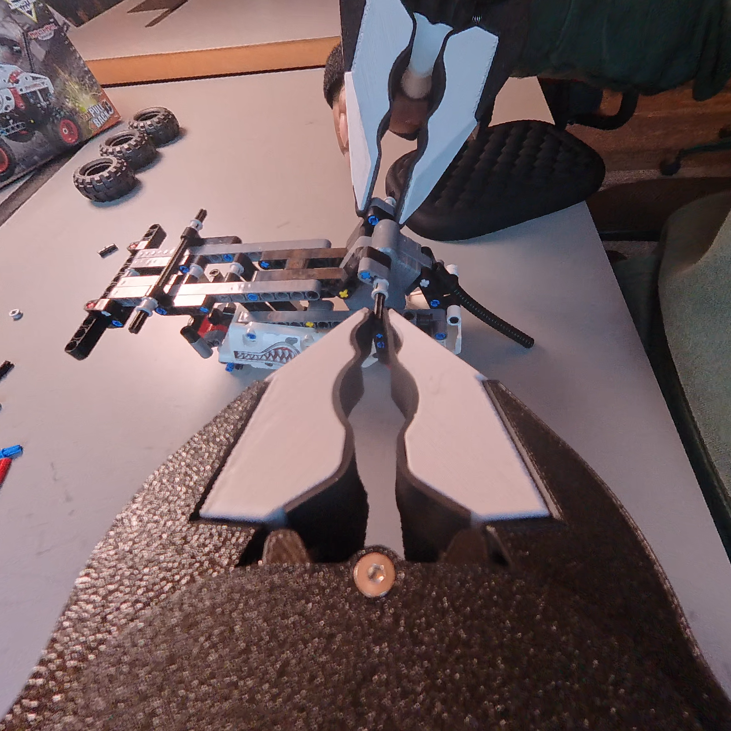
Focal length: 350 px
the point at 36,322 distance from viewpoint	11.8 in
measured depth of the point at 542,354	8.6 in
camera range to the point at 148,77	22.1 in
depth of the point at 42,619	7.3 in
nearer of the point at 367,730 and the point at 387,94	the point at 367,730
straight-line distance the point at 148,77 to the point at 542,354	28.5 in
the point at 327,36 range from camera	19.3 in
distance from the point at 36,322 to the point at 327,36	20.5 in
